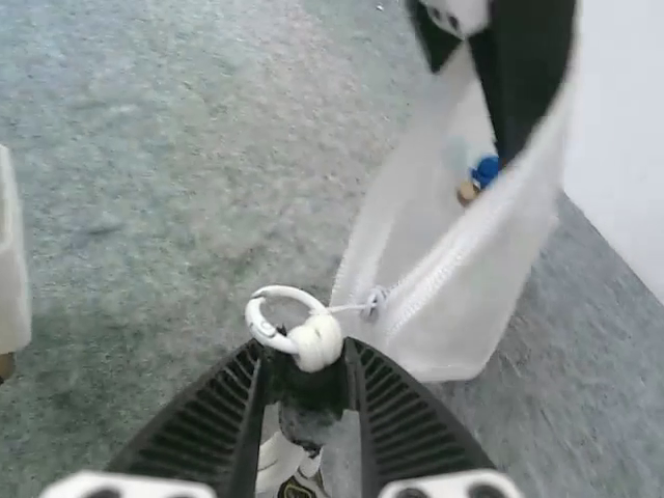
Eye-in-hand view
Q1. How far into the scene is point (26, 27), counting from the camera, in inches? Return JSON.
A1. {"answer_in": 12.3}

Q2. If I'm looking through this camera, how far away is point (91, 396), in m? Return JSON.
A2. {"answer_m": 0.217}

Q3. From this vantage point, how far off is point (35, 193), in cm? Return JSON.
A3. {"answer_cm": 26.1}

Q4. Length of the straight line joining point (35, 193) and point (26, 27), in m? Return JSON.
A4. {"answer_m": 0.135}

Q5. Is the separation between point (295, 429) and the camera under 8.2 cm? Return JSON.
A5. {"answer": false}

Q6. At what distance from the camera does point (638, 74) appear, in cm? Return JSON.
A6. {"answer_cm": 41.9}

